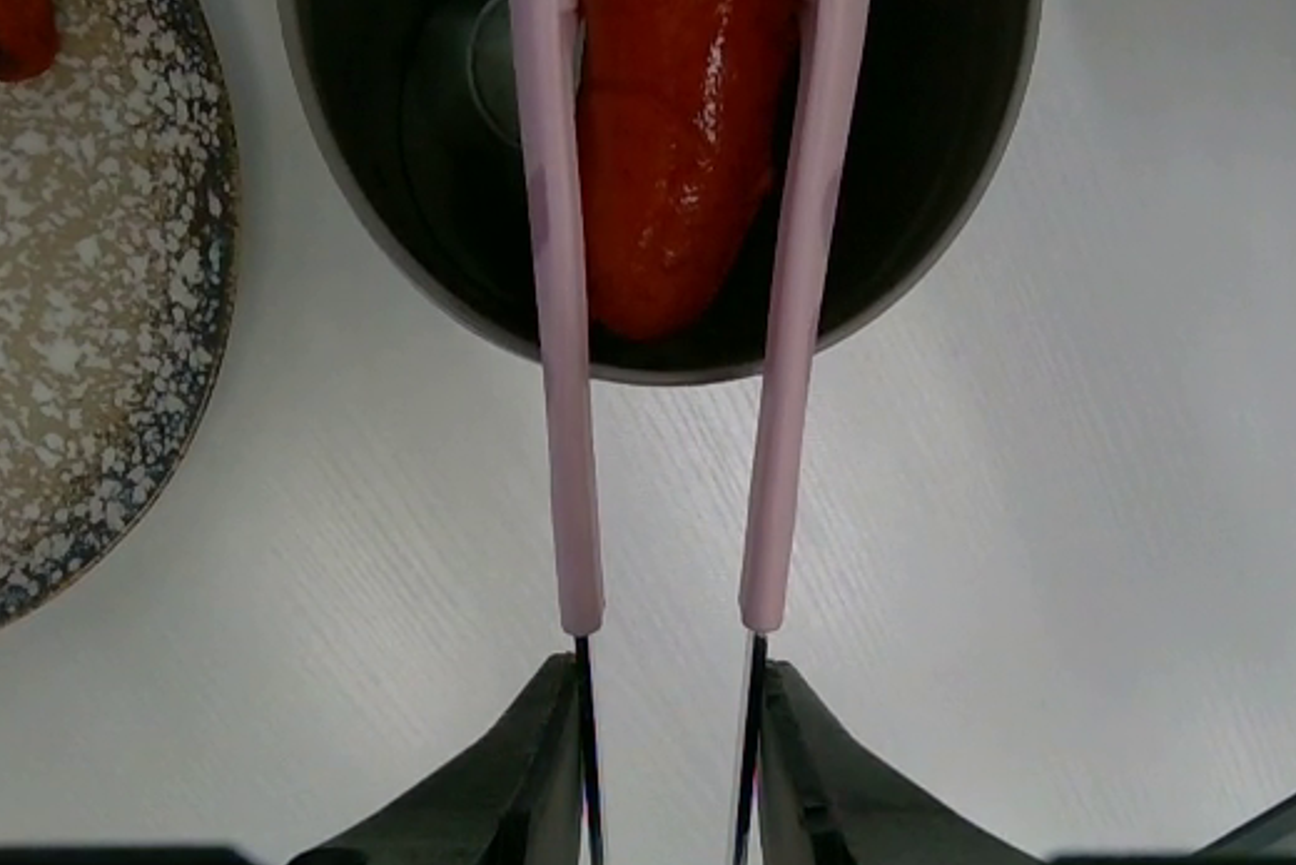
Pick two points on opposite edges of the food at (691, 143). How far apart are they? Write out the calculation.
Physical span ≈ 2.4 cm
Edge pixels: (578, 142), (770, 145)
Span in the image = √((770 - 578)² + (145 - 142)²) = 192 px
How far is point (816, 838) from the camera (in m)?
0.08
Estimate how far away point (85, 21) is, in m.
0.24
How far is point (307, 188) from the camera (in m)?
0.26
